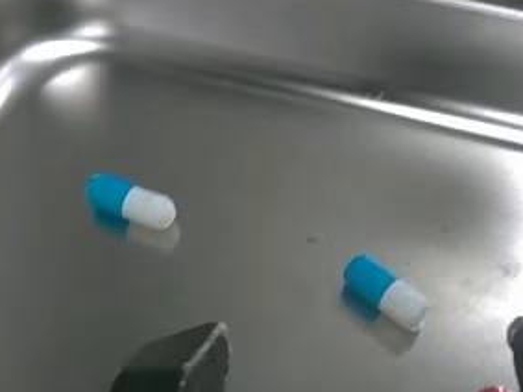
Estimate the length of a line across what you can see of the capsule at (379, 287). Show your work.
Real span ≈ 1.9 cm
Edge pixels: (347, 264), (424, 319)
Span in the image = √((424 − 347)² + (319 − 264)²) = 95 px
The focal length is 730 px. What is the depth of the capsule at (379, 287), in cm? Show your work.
Distance from the camera = focal length × real span / span in the image = 730 × 1.9 / 95 = 14.6 cm
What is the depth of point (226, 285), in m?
0.15
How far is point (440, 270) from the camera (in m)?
0.15
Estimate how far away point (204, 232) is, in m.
0.15
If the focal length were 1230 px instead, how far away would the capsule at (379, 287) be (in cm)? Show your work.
Distance from the camera = focal length × real span / span in the image = 1230 × 1.9 / 95 = 24.6 cm
